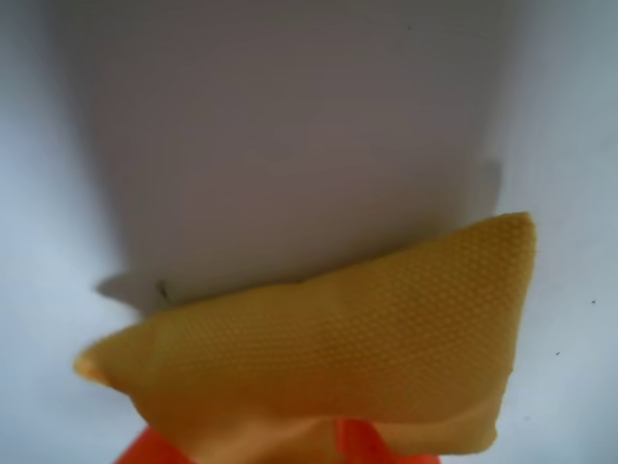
**Question:** Guess how far point column 560, row 218 is from the lens.
**Answer:** It's 7.2 cm away.

**Question:** which is deeper point column 30, row 438 or point column 555, row 187
**Answer:** I'd go with point column 30, row 438.

**Question:** What depth does the camera see point column 400, row 99 at?
**Answer:** 5.1 cm or so.

